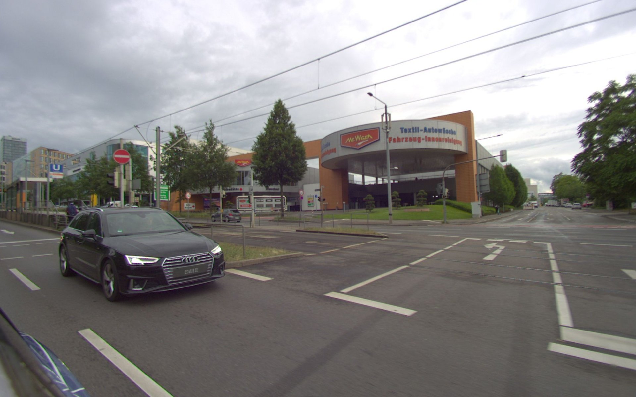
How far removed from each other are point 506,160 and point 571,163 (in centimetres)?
1611

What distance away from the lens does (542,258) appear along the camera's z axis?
9508mm

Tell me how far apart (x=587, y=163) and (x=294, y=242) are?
37637mm

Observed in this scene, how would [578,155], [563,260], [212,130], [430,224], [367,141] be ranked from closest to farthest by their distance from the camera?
[563,260], [430,224], [578,155], [212,130], [367,141]

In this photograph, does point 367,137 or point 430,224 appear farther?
point 367,137

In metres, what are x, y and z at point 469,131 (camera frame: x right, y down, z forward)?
(29.52, -12.21, 62.46)

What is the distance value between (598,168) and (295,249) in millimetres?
39065

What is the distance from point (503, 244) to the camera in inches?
519

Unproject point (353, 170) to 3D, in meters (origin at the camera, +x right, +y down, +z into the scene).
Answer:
(9.71, -6.22, 79.37)

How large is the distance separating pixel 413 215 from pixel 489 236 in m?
21.5

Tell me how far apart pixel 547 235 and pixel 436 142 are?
4269 cm

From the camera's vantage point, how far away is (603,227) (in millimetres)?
21373

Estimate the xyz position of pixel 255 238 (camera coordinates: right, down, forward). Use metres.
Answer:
(-2.85, 1.95, 16.23)

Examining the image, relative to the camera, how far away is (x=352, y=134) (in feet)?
195

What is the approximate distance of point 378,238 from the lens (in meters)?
15.4

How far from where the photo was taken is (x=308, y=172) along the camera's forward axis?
1585 inches

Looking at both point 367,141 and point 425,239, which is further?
point 367,141

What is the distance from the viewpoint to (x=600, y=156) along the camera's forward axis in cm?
3781

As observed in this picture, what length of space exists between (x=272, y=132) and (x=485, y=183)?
1124 inches

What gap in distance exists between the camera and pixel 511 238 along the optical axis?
50.2ft

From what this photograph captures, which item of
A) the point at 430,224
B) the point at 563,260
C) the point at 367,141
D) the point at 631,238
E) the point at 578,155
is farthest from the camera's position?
the point at 367,141

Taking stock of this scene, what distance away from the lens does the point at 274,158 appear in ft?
123

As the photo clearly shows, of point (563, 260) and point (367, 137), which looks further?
point (367, 137)
